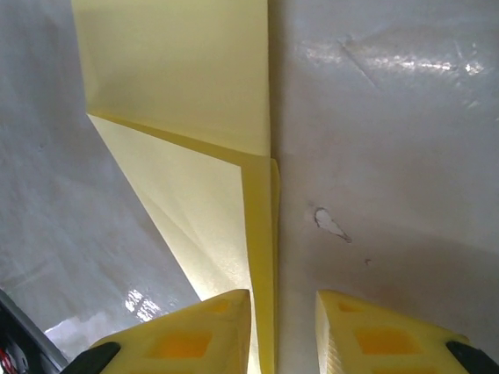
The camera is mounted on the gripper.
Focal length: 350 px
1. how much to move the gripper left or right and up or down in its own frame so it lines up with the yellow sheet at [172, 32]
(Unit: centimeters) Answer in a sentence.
The sideways and vertical offset from the gripper's axis to the yellow sheet at [172, 32] is 3.4 cm left and 6.6 cm up.
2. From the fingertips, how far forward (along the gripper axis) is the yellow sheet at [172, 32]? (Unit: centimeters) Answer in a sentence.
Measured along the approach axis, the fingertips are short of the yellow sheet at [172, 32] by 4.6 cm.
